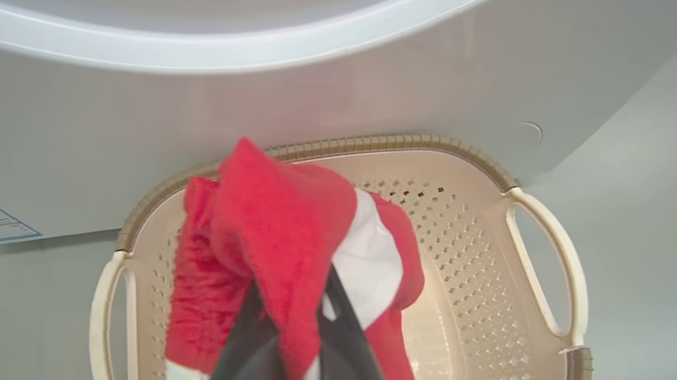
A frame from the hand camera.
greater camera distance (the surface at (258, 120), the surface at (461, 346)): the surface at (461, 346)
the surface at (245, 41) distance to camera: 227 mm
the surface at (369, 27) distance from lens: 231 mm
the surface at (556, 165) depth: 451 mm
